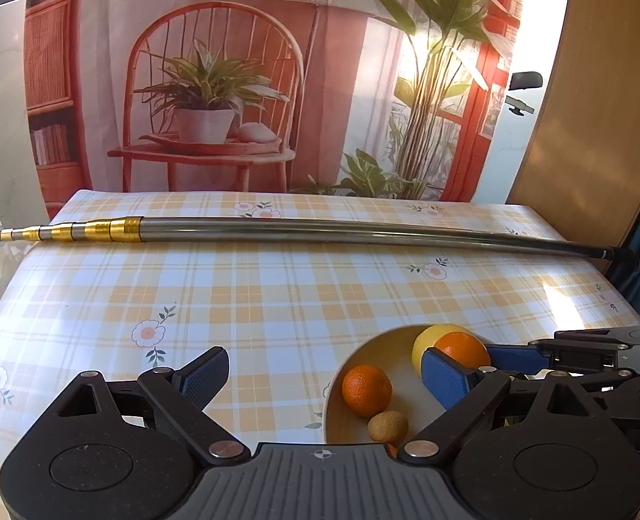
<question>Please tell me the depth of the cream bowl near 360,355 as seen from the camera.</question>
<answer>Depth: 243 millimeters.</answer>
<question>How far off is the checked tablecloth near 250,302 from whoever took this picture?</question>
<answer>308 millimeters, roughly.</answer>
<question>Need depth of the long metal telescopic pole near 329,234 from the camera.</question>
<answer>It's about 386 millimeters away.</answer>
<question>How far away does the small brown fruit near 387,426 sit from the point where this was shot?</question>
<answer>Maybe 194 millimeters.</answer>
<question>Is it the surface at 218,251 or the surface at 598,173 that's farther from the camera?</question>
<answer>It would be the surface at 598,173.</answer>
